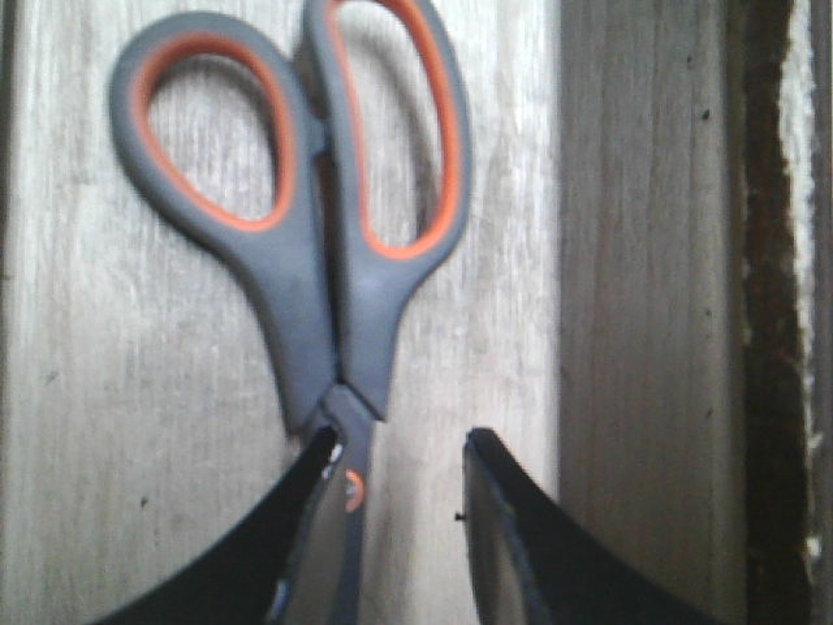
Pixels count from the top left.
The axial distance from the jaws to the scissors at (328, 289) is 48 millimeters.
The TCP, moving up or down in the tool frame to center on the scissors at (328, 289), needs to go 18 millimeters up.
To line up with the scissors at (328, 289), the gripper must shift left.
